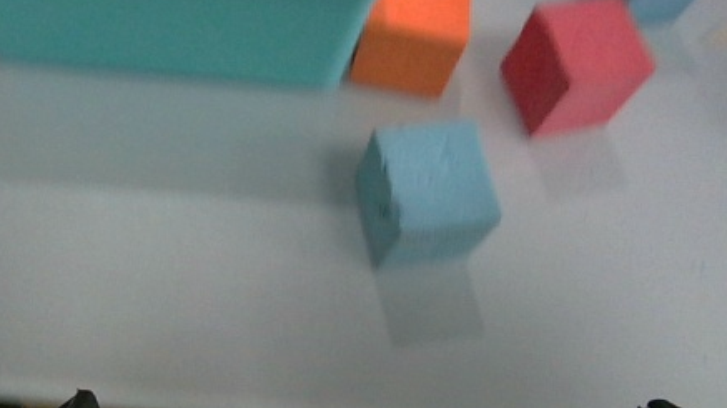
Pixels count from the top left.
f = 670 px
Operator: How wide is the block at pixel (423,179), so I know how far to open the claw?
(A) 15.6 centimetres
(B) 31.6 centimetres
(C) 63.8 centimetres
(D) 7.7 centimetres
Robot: (D) 7.7 centimetres
